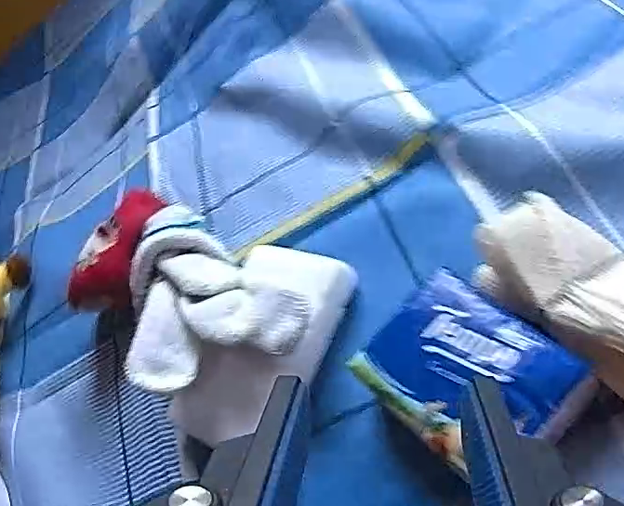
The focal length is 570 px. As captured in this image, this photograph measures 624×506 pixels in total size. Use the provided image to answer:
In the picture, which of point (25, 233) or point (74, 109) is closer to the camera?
point (25, 233)

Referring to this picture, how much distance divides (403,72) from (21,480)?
0.330 m

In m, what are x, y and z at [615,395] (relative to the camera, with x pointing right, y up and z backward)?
(0.101, -0.050, -0.169)

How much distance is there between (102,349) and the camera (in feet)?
1.043

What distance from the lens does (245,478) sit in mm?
88

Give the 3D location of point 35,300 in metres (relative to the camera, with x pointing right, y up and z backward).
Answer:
(-0.204, -0.035, -0.385)

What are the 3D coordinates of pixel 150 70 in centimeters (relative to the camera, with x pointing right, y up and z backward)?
(-14.4, 15.7, -46.7)

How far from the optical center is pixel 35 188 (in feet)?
1.657

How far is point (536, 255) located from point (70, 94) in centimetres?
55.0

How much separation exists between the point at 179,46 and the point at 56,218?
0.175 meters

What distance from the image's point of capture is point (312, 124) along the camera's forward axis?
0.323 metres

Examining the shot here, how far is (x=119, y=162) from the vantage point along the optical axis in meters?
0.441

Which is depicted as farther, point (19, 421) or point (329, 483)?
point (19, 421)

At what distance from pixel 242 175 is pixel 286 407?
0.789 ft

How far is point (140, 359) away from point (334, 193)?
12.8 centimetres

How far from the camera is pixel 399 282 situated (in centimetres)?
24.3

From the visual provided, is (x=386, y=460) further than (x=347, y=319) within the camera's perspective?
No

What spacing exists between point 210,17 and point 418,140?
249 mm

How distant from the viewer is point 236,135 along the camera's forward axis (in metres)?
0.362

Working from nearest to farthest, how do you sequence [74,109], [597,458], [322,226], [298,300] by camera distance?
1. [597,458]
2. [298,300]
3. [322,226]
4. [74,109]

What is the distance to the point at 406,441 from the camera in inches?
7.97

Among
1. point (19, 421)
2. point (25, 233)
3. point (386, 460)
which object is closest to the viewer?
point (386, 460)

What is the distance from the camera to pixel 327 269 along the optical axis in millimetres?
241
